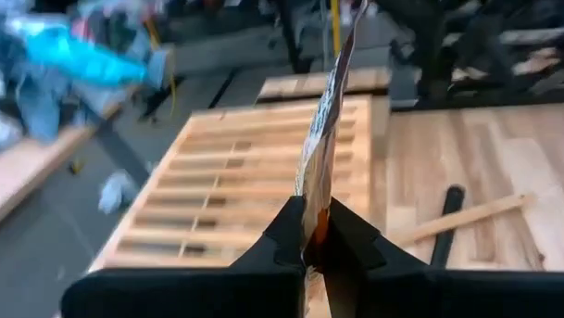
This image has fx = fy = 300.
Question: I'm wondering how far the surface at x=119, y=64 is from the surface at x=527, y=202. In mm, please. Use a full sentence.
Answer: The estimated distance from the surface at x=119, y=64 to the surface at x=527, y=202 is 1120 mm.

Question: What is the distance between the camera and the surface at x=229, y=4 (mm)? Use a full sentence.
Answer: The estimated depth of the surface at x=229, y=4 from the camera is 1714 mm.

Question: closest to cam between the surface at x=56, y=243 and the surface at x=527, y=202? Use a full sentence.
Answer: Looking at the surface at x=56, y=243 and the surface at x=527, y=202, what sits nearer the lens is the surface at x=527, y=202.

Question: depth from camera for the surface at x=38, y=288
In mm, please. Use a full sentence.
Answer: The distance from the camera to the surface at x=38, y=288 comes out to 1413 mm.

